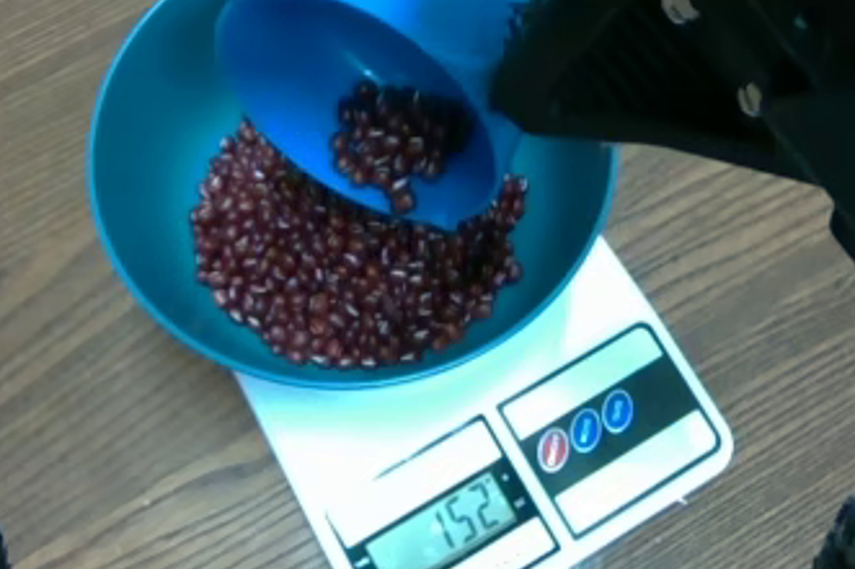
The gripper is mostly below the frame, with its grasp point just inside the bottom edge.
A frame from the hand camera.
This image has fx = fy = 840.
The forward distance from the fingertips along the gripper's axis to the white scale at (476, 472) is seventeen centimetres.
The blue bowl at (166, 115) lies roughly twenty-four centimetres from the fingertips.
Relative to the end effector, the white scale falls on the right.
